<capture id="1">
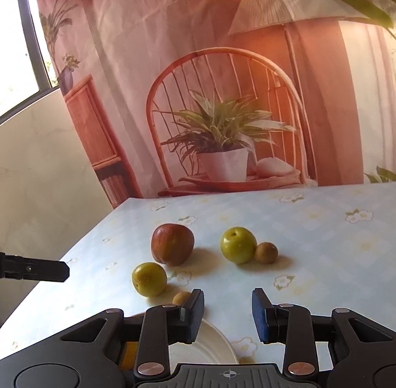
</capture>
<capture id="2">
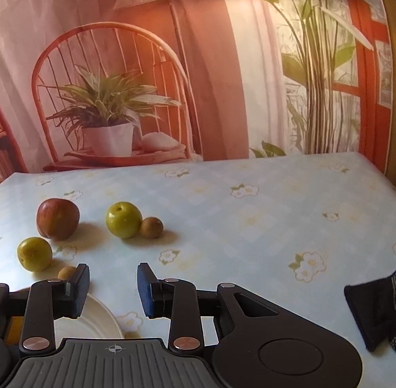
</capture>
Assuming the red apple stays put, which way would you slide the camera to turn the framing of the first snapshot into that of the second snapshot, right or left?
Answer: right
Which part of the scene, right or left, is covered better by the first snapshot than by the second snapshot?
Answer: left
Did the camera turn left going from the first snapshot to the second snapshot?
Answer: no
